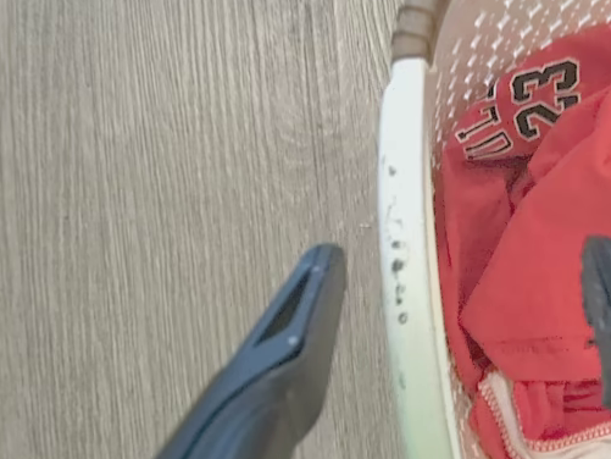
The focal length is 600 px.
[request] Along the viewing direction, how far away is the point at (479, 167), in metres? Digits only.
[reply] 0.246
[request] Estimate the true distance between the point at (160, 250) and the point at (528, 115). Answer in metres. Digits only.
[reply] 0.183
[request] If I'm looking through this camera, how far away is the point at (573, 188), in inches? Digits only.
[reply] 7.9
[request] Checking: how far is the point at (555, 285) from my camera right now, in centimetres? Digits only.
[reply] 21.1
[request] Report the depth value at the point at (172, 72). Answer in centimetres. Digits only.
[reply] 33.0
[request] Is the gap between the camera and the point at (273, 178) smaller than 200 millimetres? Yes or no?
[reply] no
